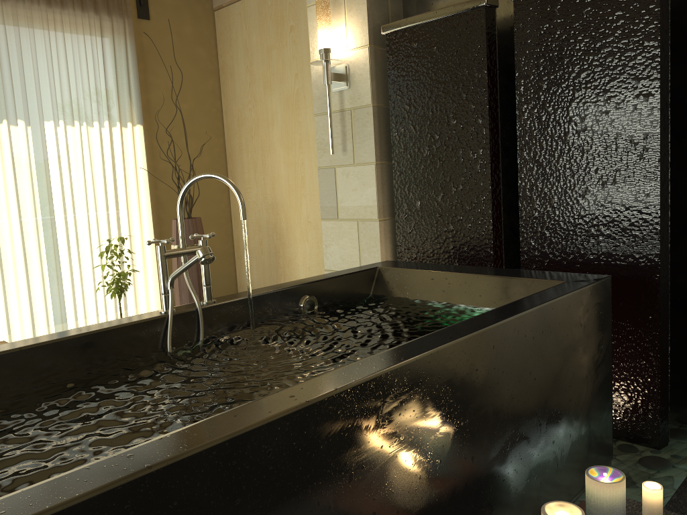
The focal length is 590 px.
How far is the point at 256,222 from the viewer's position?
180 inches

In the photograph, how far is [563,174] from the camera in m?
2.52

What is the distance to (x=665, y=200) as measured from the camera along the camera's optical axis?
2295 mm

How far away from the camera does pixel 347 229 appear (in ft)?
11.3

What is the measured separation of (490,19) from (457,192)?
800 millimetres

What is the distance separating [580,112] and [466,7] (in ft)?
2.43

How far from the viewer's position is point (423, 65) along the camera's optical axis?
295cm

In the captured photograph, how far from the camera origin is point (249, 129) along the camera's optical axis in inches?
176

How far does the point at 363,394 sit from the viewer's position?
122 cm

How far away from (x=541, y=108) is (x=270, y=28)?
2320 millimetres

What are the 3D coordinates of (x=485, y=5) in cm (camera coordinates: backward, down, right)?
(-266, -109, 64)

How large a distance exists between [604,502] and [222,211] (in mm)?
3760

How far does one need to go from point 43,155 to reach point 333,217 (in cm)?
188

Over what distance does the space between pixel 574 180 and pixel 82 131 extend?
10.0ft

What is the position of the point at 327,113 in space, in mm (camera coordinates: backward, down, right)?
(-3430, -777, -95)

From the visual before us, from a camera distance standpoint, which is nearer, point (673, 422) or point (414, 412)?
point (414, 412)

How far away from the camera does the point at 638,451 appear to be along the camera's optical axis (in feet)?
7.74

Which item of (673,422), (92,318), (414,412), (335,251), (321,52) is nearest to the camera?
(414,412)

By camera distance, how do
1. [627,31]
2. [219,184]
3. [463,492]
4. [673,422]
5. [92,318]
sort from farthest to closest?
[219,184], [92,318], [673,422], [627,31], [463,492]

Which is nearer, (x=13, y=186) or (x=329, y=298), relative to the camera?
(x=329, y=298)

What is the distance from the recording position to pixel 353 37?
322cm

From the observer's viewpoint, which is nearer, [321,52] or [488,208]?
[488,208]

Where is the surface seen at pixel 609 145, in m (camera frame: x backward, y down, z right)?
(-2.37, -0.41, 1.06)
